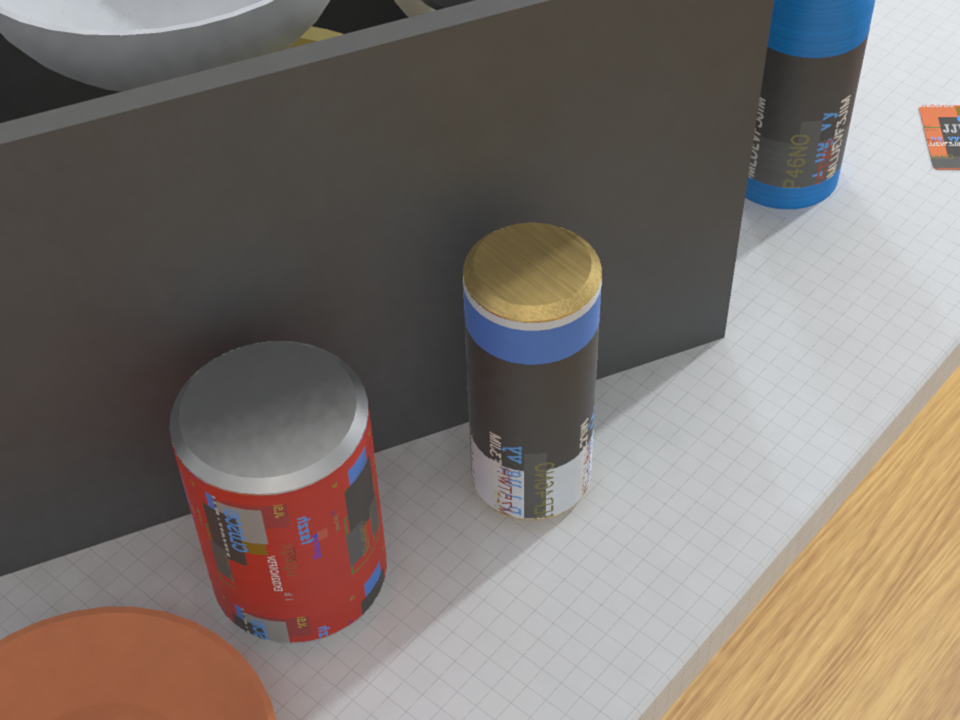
Tell me the distance between the spot at pixel <19, 444> and the can @ <531, 367>.
A: 20.4 centimeters
B: 14.2 centimeters
-> A: 20.4 centimeters
How far away from the viewer does the can @ <531, 367> sit?
A: 57.8 centimeters
B: 26.8 centimeters
C: 124.3 centimeters
-> A: 57.8 centimeters
How far does the spot at pixel <57, 396> lie from the point of view of this shot?
A: 37.5 centimeters
B: 58.3 centimeters
-> B: 58.3 centimeters
Can you tell how far the spot at pixel <356, 482> is from the camera?
A: 56.3 centimeters
B: 31.3 centimeters
-> A: 56.3 centimeters
How far back from the lens is the spot at pixel <340, 714>?
A: 95.2 centimeters
B: 23.4 centimeters
C: 37.4 centimeters
D: 59.7 centimeters
-> D: 59.7 centimeters
The spot at pixel <579, 81> is how far from the camera?
A: 57.3 centimeters
B: 122.3 centimeters
C: 83.7 centimeters
D: 39.2 centimeters
-> A: 57.3 centimeters
What distance is the spot at pixel <19, 444> from the camera at?
A: 31.1 centimeters
B: 59.3 centimeters
C: 112.9 centimeters
-> B: 59.3 centimeters
